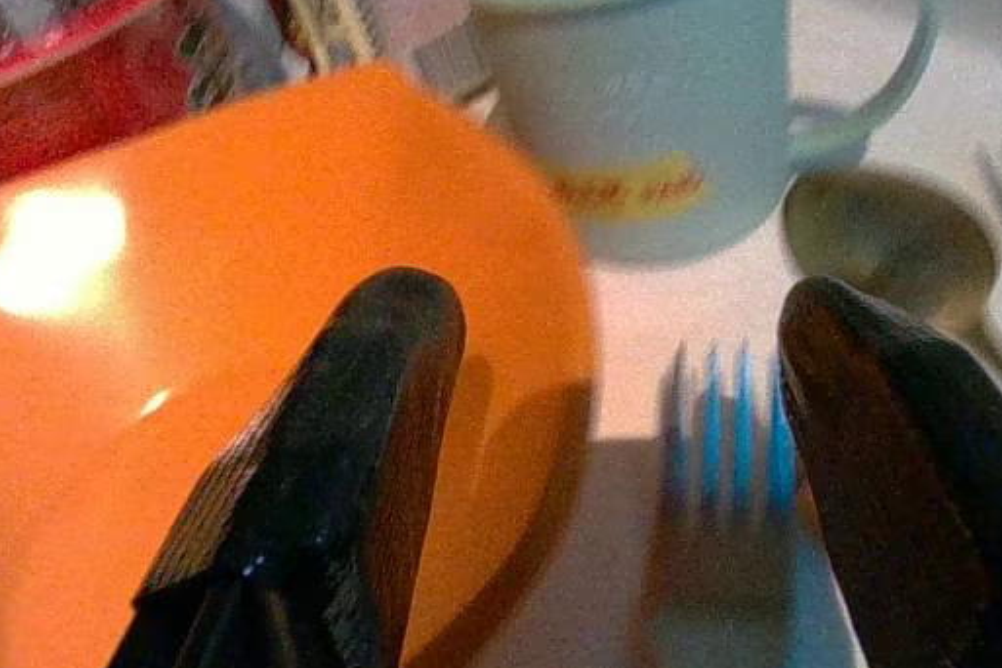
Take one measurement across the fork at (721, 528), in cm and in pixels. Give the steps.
True span ≈ 2.5 cm
Edge pixels: (655, 526), (793, 531)
Span in the image = √((793 − 655)² + (531 − 526)²) = 138 px
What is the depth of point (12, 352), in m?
0.186
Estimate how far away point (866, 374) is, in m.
0.078
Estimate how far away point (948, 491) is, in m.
0.063
